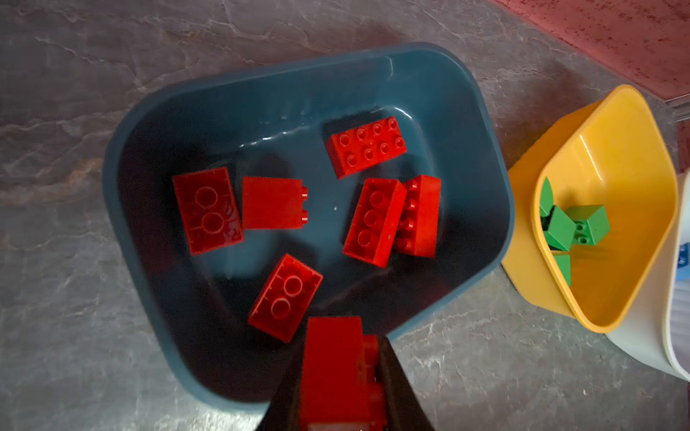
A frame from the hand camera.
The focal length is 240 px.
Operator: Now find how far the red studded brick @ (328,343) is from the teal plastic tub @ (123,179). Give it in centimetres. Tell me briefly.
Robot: Approximately 11.6 centimeters.
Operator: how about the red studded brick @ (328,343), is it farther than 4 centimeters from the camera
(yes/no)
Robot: Yes
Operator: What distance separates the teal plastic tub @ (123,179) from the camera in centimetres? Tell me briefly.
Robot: Estimated at 11.2 centimeters.
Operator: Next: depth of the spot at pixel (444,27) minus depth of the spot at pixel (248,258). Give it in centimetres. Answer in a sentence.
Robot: It's 8.8 centimeters deeper.
